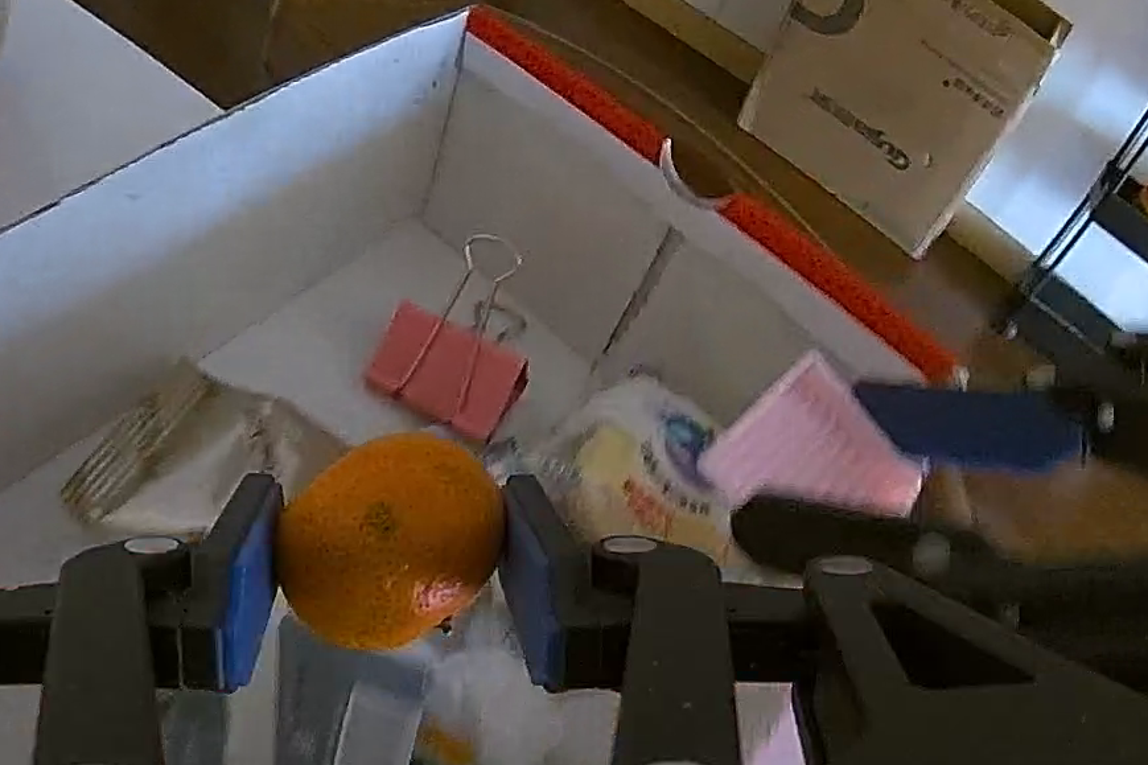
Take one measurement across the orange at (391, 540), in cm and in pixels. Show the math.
Physical size ≈ 3.2 cm
Endpoints: (297, 618), (483, 466)
Apparent size = √((483 - 297)² + (618 - 466)²) = 240 px
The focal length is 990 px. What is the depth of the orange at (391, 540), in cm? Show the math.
Distance = focal length · physical size / apparent size = 990 · 3.2 / 240 = 13.2 cm
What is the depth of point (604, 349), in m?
0.366
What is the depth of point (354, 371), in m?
0.369
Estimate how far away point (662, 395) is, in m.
0.323
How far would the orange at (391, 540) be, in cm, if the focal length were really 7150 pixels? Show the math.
Distance = focal length · physical size / apparent size = 7150 · 3.2 / 240 = 95.3 cm
